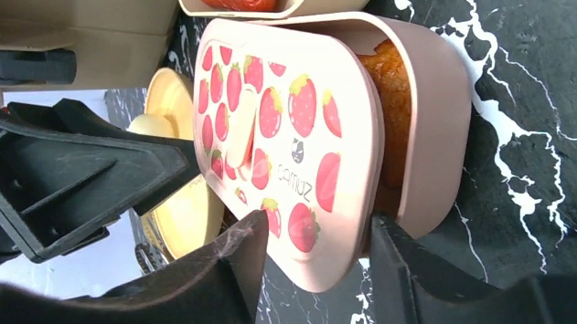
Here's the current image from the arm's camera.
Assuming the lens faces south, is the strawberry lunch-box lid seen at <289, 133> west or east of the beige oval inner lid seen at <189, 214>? west
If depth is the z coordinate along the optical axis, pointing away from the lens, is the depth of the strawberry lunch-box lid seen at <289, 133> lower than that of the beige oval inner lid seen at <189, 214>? yes
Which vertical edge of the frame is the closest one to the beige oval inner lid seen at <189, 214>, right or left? left
